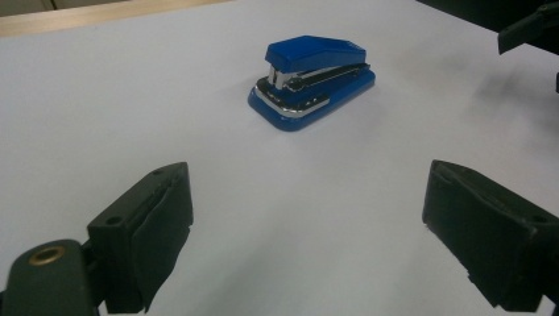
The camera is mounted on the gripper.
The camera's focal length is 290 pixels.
1. how wide would u say the blue stapler @ (321, 74) is
Answer in cm.
6.7 cm.
2. Report the depth value at the blue stapler @ (321, 74). Answer in cm.
24.4 cm.
